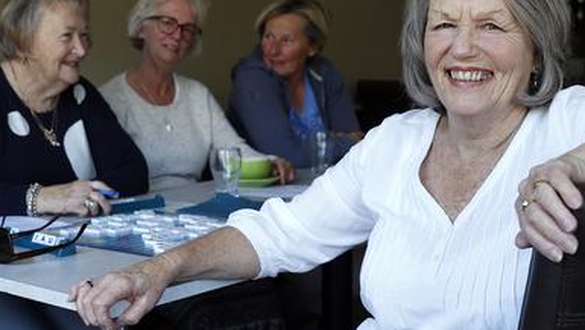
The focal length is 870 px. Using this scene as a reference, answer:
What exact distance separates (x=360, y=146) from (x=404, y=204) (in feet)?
0.59

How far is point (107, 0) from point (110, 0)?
0.08ft

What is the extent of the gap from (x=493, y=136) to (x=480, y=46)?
0.49 ft

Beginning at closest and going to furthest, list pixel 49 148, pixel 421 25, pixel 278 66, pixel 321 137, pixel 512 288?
pixel 512 288 → pixel 421 25 → pixel 49 148 → pixel 321 137 → pixel 278 66

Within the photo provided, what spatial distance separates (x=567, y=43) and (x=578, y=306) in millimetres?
708

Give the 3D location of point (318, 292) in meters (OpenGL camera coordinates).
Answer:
(0.08, -0.40, -2.75)

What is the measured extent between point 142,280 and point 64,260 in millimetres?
256

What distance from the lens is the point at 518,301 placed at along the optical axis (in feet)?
3.96

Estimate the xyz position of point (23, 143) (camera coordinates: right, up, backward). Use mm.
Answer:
(-669, 53, -2185)

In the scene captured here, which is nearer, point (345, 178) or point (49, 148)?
point (345, 178)

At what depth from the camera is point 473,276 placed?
1252mm

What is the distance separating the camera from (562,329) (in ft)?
2.63

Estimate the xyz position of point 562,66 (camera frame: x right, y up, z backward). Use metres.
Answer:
(0.43, 0.16, -1.39)

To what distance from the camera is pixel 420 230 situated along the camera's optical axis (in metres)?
1.37

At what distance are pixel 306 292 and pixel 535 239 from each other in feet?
6.30

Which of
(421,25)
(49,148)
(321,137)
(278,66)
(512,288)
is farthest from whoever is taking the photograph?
(278,66)

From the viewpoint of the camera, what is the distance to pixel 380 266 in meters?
1.38

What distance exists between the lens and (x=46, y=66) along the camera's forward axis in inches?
88.9

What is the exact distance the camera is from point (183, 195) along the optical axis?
239 centimetres

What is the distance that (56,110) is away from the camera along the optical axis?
2.33m

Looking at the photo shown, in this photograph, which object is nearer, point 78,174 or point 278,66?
point 78,174

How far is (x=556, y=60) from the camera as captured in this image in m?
1.38
